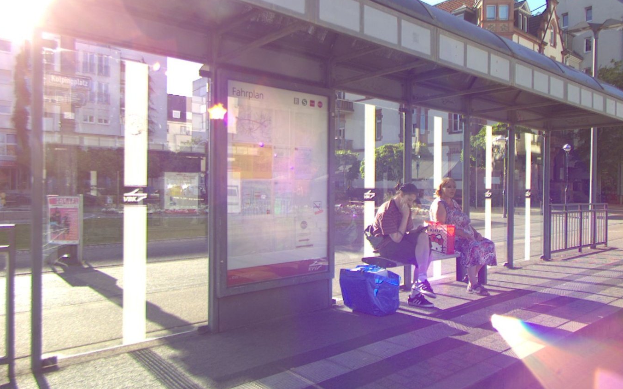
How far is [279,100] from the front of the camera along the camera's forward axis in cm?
434

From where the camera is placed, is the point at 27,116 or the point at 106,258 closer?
the point at 106,258

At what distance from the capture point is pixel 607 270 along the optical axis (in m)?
6.36

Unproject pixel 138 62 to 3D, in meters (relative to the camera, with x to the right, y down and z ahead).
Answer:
(-1.31, -0.97, 3.50)

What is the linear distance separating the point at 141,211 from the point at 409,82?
3494 mm

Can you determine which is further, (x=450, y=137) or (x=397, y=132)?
(x=397, y=132)

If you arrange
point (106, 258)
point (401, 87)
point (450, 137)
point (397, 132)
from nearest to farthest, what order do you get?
1. point (401, 87)
2. point (106, 258)
3. point (450, 137)
4. point (397, 132)

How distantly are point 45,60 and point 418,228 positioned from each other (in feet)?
11.7

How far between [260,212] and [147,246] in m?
1.04

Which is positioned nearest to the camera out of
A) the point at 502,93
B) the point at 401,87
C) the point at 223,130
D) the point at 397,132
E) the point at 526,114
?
the point at 223,130

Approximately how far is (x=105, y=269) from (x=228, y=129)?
525cm

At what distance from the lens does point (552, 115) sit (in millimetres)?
6706

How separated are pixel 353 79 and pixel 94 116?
4920cm

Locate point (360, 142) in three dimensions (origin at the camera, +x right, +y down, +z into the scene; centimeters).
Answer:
(491, -496, 4561)

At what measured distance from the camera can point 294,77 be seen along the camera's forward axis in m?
4.44

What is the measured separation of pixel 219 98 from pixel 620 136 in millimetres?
41819

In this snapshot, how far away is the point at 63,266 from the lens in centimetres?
838

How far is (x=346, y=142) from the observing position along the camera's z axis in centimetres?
4716

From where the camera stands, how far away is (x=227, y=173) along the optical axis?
3.88m

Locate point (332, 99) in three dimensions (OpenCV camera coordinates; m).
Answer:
(0.21, -0.92, 4.60)

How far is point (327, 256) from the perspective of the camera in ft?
29.4

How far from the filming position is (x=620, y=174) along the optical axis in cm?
3893

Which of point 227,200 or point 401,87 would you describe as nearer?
point 227,200
